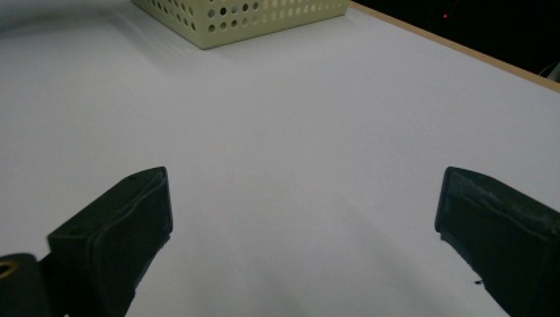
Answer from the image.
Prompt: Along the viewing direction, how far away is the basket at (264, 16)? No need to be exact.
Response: About 35 centimetres.

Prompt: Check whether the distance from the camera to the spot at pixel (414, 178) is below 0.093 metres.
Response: No.

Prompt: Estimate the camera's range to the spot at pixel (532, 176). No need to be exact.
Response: About 22 centimetres.

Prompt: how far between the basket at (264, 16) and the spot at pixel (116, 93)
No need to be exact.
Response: About 20 centimetres.

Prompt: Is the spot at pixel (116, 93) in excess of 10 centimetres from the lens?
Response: Yes.

